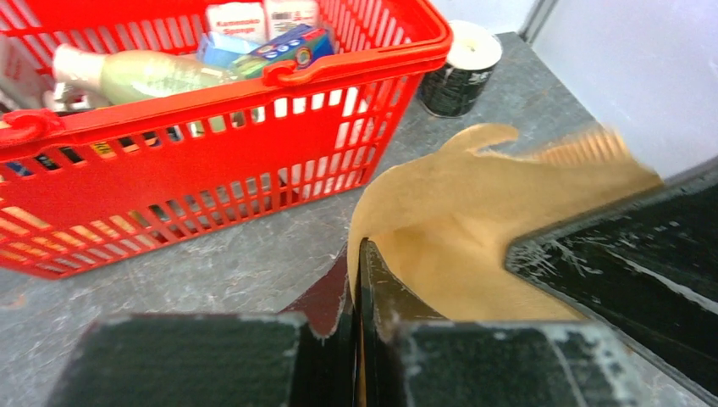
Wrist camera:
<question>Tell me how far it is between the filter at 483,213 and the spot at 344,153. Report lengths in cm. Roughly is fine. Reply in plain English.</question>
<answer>Best guess: 26 cm.</answer>
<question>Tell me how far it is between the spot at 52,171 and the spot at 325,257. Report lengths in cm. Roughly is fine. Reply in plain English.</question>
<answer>Best guess: 27 cm.</answer>
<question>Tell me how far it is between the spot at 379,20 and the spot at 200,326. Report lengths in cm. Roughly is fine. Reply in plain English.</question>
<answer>Best guess: 40 cm.</answer>
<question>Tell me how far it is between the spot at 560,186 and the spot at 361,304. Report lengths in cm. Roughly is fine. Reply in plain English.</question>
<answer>Best guess: 9 cm.</answer>
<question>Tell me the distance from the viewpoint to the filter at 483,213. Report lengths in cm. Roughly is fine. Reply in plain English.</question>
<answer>Depth: 15 cm.</answer>
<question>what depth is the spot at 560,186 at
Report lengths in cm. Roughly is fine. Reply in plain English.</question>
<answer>Estimated at 13 cm.</answer>
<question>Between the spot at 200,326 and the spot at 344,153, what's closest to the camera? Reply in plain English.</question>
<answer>Looks like the spot at 200,326.</answer>
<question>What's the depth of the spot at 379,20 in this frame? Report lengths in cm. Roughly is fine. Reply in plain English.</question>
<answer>37 cm, roughly.</answer>
